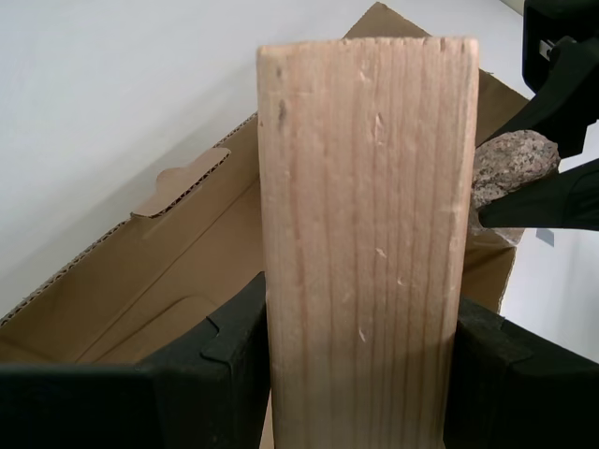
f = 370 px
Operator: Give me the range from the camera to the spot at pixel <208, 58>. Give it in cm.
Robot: 39.9
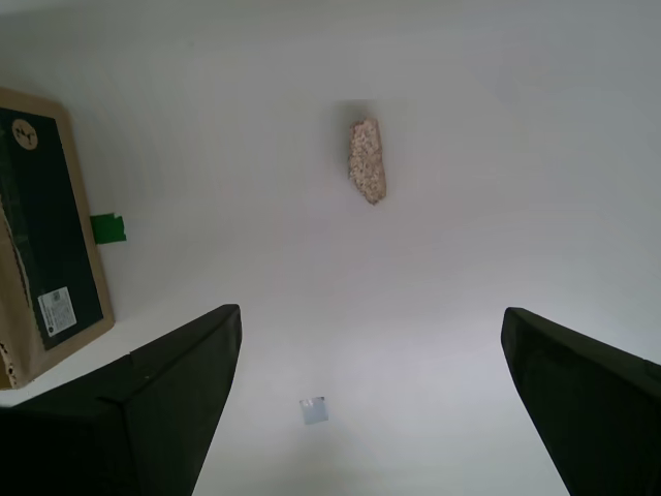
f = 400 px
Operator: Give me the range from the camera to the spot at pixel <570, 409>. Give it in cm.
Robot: 7.9
